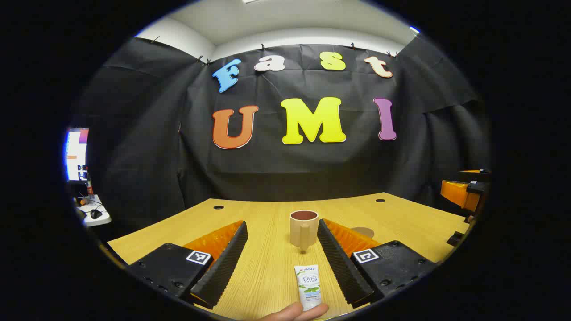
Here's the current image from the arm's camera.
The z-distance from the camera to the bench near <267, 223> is 43.2 cm.
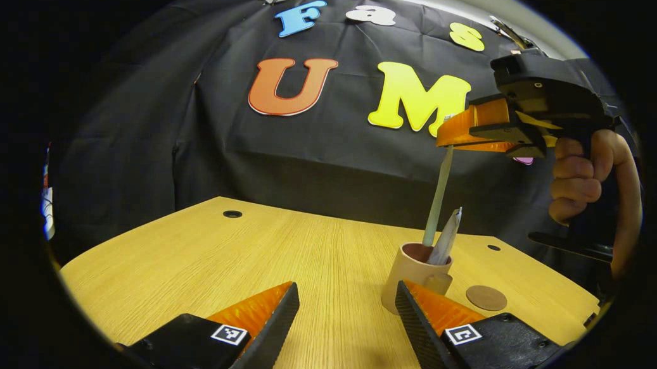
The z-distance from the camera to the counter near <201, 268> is 22.2 cm.
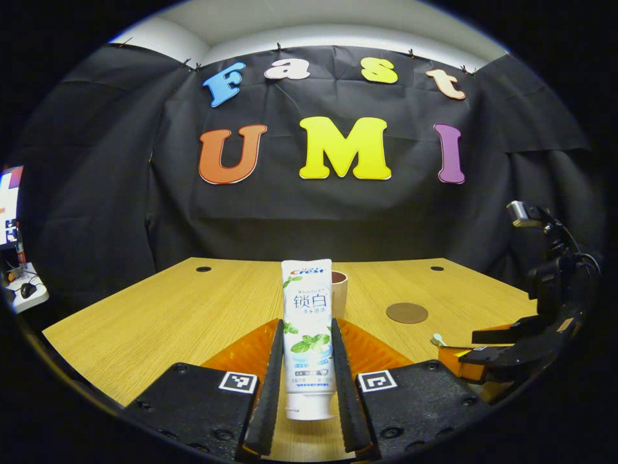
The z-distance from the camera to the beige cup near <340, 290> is 30.6 cm.
